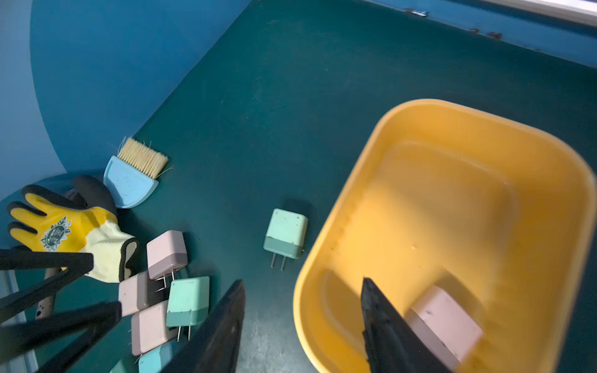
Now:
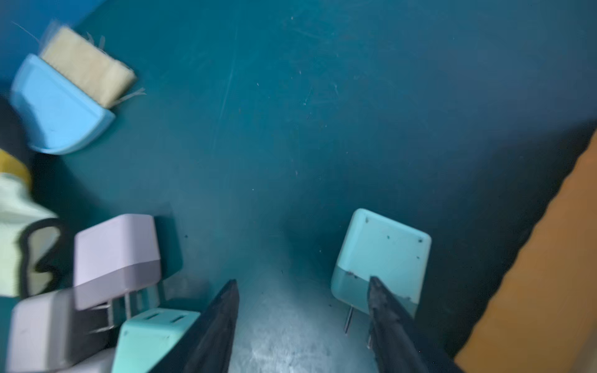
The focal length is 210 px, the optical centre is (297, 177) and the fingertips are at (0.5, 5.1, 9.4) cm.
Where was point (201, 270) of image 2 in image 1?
[209, 256]
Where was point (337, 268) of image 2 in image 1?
[266, 236]
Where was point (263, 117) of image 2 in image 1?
[234, 171]
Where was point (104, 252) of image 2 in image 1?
[160, 248]
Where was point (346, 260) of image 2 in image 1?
[269, 232]
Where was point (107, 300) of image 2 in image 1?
[163, 274]
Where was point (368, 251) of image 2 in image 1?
[277, 226]
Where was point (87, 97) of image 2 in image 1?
[144, 174]
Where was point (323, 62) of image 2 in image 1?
[263, 138]
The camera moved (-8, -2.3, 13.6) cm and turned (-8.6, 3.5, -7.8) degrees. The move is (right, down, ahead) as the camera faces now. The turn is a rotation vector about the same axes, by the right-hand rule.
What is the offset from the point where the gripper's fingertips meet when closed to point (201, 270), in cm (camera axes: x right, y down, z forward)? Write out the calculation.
In image 1: (209, 256)
Lens distortion: small
With the camera's turn undone = (209, 256) rotated by (8.6, -3.5, 7.8) degrees = (190, 210)
Parallax in y = 210 - 270 = -60 px
Pixels from centre = 210 - 177 = 33 px
Depth = (focal length · move down - pixels from centre · move ahead) / parallax = (210 · (-2.3) - 33 · 13.6) / (-60) = (-483 - 448.8) / (-60) = -931.8 / (-60) = 15.5 cm
Right of the camera ≈ -7.1 cm
Down from the camera ≈ 6.4 cm
From the fingertips = (right, down, depth) - fingertips = (-7.1, 6.4, 15.5) - (0.5, 5.1, 9.4) = (-7.6, 1.3, 6.1) cm
If I closed now, would that point be between the fingertips? no
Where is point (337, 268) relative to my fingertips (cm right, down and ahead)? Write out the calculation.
In image 1: (266, 236)
Lens distortion: small
With the camera's turn undone = (266, 236) rotated by (8.6, -3.5, 7.8) degrees = (248, 198)
Parallax in x = 248 - 337 = -89 px
Pixels from centre = 248 - 297 = -49 px
Depth = (focal length · move right - pixels from centre · move ahead) / parallax = (210 · (-8) - (-49) · 13.6) / (-89) = (-1680 - (-666.4)) / (-89) = -1013.6 / (-89) = 11.4 cm
Right of the camera ≈ 2.2 cm
Down from the camera ≈ 4.6 cm
From the fingertips = (right, down, depth) - fingertips = (2.2, 4.6, 11.4) - (0.5, 5.1, 9.4) = (1.7, -0.5, 2.0) cm
If I closed now, would that point be between the fingertips? no
